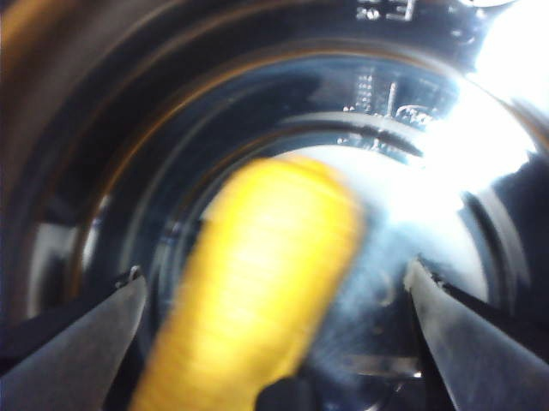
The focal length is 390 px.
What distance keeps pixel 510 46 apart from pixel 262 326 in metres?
0.101

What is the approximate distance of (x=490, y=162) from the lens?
0.128 meters

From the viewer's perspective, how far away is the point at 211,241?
0.128m

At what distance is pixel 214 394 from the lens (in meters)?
0.109

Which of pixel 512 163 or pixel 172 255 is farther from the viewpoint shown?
pixel 172 255

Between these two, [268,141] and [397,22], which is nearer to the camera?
[397,22]

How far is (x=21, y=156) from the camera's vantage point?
0.385 ft

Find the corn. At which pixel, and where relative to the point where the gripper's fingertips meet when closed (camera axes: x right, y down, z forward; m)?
[257, 300], offset (-0.007, 0.003, -0.020)

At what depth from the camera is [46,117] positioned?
119 millimetres

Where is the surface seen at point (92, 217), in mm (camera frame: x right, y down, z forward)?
(-72, 5, 147)

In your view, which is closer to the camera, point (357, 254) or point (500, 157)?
point (500, 157)

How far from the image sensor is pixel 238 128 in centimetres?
15.4

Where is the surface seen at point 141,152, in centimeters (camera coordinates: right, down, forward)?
(-5.3, -2.0, 14.8)

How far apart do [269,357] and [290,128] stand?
0.087 metres

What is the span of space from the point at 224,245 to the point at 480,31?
0.094m

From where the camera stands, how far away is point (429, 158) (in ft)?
0.469

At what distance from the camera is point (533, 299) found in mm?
118
